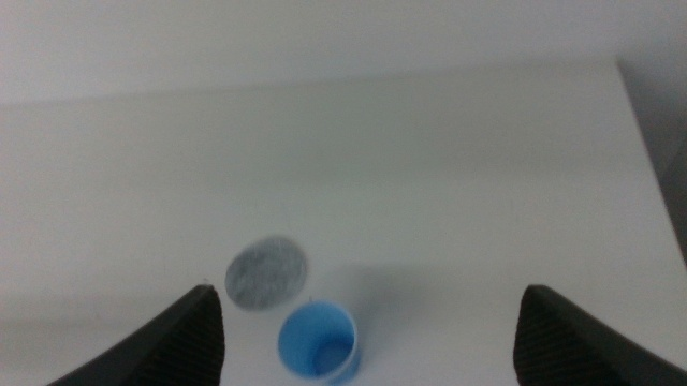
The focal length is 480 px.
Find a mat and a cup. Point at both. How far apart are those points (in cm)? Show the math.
Mat: pixel (266, 272), depth ≈ 54.0 cm
Cup: pixel (318, 343), depth ≈ 46.5 cm
Offset across the image ≈ 8.2 cm
Depth offset = 54.0 − 46.5 = 7.5 cm
Straight-line distance = √(offset across the image² + depth offset²) = √(8.2² + 7.5²) = 11.1 cm
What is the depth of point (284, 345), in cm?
42.1
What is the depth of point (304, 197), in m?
0.59
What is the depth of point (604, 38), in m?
0.60
